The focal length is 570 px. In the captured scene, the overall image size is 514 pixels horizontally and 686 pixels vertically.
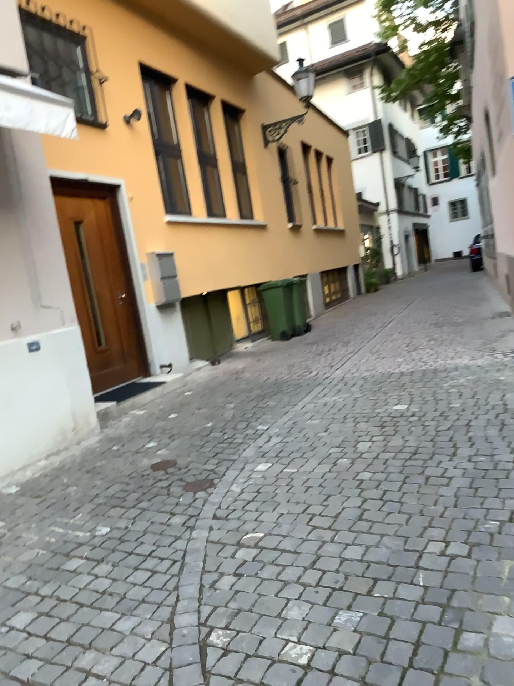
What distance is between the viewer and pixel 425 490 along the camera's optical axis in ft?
9.92

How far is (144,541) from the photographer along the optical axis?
2998mm

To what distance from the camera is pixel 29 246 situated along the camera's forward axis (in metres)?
4.69

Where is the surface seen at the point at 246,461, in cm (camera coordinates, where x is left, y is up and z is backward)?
(7, -87, -397)

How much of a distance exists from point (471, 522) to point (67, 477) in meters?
2.74

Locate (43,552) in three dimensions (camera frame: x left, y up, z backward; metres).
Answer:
(1.12, -1.13, -3.02)

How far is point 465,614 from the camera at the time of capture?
203cm

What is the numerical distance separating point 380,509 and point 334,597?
2.42 feet

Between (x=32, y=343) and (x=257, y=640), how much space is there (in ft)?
10.8

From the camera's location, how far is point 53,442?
4.72 m

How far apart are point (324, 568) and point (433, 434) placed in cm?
168

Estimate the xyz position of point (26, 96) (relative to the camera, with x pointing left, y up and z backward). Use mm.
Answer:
(1553, 1619, -3898)

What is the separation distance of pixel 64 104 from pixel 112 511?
285 centimetres

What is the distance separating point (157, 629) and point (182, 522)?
0.91 m

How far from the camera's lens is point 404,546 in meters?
2.53

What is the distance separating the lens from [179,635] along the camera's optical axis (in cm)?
221

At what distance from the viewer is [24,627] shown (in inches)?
94.1

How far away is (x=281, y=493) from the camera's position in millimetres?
3330
